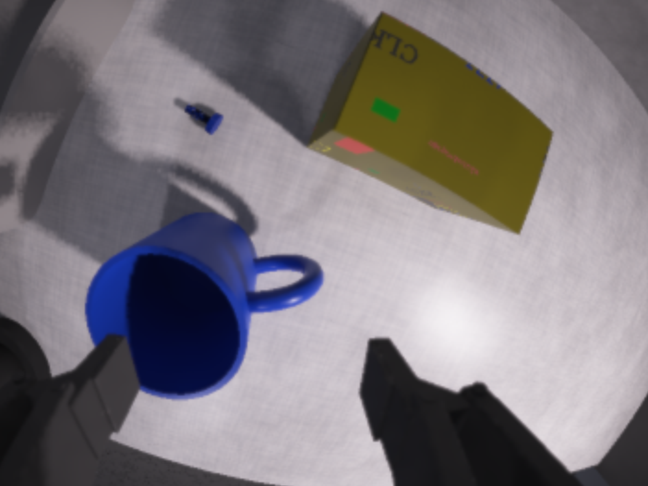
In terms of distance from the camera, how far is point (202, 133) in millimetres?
186

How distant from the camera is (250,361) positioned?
227mm

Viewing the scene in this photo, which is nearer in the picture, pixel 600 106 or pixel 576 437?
pixel 600 106

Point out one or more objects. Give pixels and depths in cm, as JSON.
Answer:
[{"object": "box", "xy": [432, 128], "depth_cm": 11.4}, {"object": "bolt", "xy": [205, 119], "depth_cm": 17.6}, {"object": "mug", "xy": [189, 305], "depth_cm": 20.6}]

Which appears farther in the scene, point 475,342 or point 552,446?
point 552,446

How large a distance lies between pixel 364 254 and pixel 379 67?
13.6 centimetres

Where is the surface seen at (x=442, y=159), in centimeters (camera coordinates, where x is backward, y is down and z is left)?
(-11.7, -3.2, -4.7)

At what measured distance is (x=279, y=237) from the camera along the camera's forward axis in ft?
0.69

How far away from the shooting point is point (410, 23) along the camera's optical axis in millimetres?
189

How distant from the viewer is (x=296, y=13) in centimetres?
17.7

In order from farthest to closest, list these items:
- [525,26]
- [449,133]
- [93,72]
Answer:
[525,26], [93,72], [449,133]

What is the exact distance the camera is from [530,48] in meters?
0.20

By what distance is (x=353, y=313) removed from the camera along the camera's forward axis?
230 mm

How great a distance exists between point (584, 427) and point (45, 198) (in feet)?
2.50

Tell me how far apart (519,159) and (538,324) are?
224 mm

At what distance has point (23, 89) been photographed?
104 mm

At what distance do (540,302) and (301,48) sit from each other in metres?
0.29

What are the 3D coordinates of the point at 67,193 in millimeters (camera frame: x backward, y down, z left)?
(-177, -40, 183)
